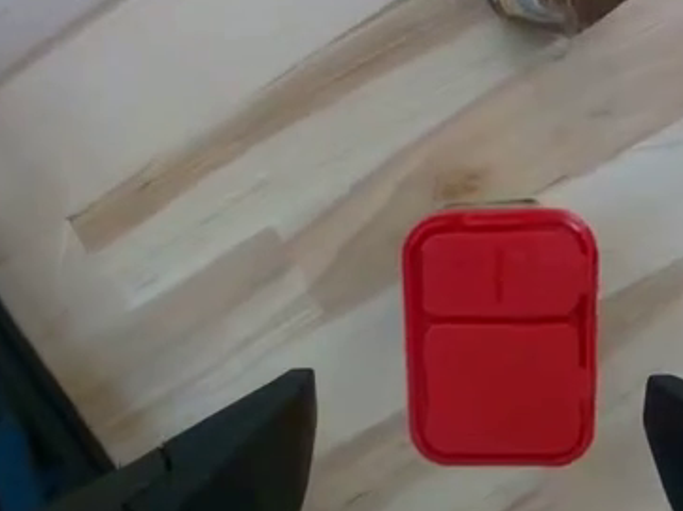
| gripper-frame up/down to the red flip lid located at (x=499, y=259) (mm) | up 11 |
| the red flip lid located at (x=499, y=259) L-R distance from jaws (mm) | right 8 |
